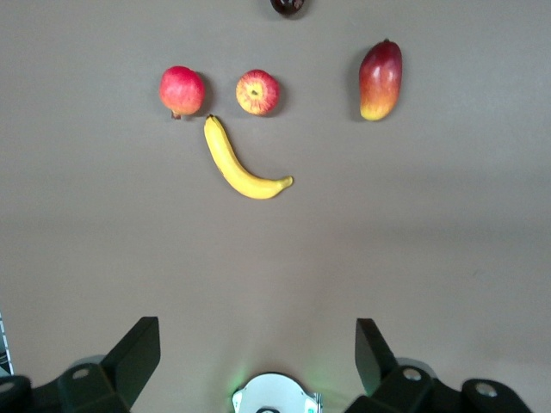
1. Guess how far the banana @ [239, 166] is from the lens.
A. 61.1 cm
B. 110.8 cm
A
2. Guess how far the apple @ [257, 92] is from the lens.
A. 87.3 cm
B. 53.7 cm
B
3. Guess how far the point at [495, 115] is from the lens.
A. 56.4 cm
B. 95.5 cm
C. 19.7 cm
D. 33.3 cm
A
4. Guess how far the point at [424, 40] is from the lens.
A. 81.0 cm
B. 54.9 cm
B
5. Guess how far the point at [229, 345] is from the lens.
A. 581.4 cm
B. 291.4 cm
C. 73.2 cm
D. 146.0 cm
C
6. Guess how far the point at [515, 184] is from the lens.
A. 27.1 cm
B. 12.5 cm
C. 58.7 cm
C
